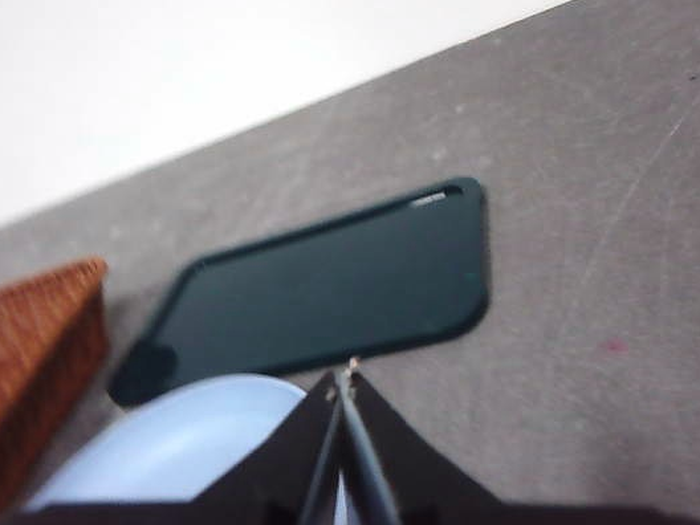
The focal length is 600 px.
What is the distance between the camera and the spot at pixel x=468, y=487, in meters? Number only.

0.083

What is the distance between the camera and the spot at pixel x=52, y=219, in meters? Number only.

0.889

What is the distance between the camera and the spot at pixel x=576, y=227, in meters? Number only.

0.351

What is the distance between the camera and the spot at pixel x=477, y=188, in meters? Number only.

0.419

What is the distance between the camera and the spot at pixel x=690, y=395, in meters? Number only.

0.238

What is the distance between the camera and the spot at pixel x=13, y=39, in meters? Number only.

0.804

